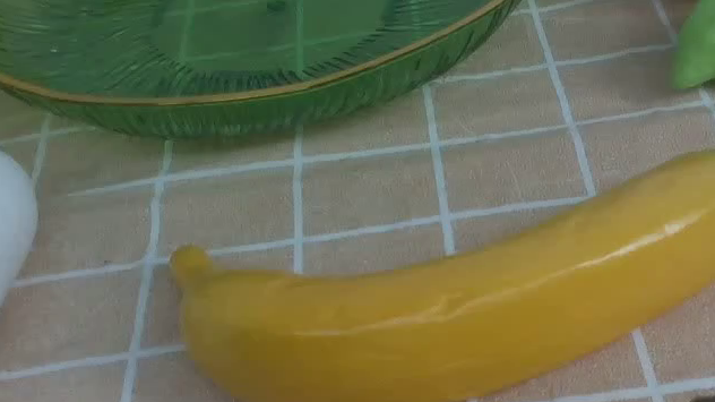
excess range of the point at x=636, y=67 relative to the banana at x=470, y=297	4.8 inches
